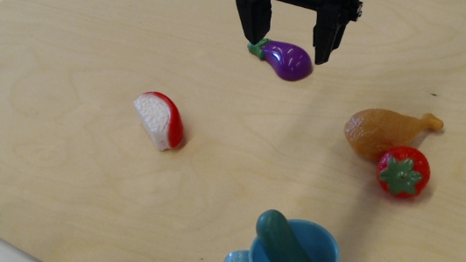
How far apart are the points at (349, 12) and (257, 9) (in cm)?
7.3
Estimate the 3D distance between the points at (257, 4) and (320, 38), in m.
0.06
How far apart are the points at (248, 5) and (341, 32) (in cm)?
7.0
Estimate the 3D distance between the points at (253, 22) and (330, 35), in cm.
6.3
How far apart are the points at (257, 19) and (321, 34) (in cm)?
5.6
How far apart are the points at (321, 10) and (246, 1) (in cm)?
5.9
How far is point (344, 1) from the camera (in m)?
0.36
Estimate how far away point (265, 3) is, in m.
0.40
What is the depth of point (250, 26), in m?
0.40
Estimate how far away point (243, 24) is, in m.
0.40
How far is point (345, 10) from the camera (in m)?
0.36
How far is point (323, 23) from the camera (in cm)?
36.2
